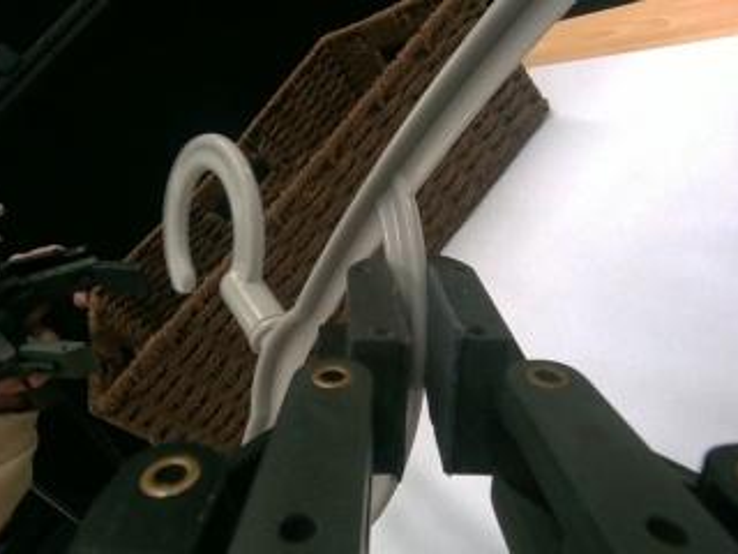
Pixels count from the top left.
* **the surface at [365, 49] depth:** 503 mm
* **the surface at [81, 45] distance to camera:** 1060 mm
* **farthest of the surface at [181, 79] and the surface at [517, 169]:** The surface at [181, 79]
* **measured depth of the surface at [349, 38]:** 507 mm
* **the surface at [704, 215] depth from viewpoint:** 256 mm
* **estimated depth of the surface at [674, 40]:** 355 mm
